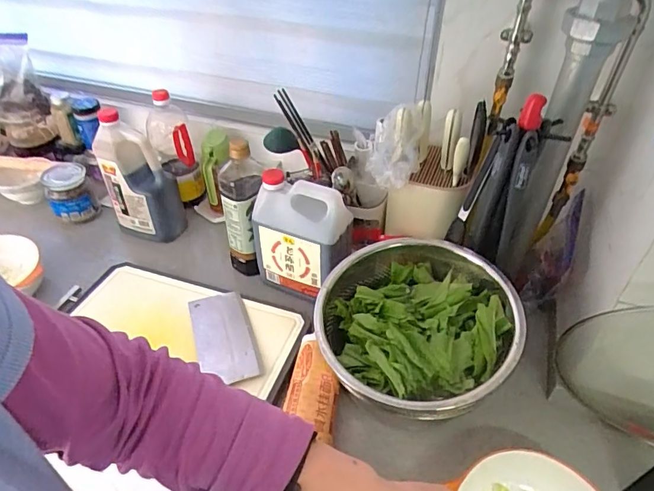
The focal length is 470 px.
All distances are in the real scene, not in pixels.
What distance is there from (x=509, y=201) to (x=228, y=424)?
1.633ft

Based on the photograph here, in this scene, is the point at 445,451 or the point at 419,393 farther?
the point at 445,451

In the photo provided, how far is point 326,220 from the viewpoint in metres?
0.768

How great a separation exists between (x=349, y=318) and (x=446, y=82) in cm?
43.8

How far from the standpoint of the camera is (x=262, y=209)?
0.819 meters

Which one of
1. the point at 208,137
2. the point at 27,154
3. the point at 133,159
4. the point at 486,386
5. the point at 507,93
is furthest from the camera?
the point at 27,154

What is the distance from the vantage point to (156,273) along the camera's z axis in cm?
89.1

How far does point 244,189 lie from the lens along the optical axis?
0.840 metres

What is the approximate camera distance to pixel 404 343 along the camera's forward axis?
606 millimetres

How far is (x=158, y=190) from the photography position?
0.923 m

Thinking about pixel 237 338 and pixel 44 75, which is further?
pixel 44 75

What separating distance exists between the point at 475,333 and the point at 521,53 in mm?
431

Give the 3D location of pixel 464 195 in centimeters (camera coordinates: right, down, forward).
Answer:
(21.8, -7.9, 74.3)

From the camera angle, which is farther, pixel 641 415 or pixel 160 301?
pixel 160 301

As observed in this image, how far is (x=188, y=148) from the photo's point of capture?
1003 millimetres

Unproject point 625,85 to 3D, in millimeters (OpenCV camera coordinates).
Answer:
(440, -236, 687)

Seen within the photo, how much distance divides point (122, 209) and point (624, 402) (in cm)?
93.2

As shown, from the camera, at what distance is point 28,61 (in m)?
1.007

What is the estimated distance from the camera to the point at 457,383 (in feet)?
1.928

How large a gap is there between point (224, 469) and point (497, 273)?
17.77 inches

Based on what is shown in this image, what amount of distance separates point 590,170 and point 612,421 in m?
0.417

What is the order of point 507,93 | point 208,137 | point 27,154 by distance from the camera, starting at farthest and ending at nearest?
point 27,154 > point 208,137 > point 507,93

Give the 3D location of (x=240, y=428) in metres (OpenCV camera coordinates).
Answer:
(-0.063, 0.133, 0.339)
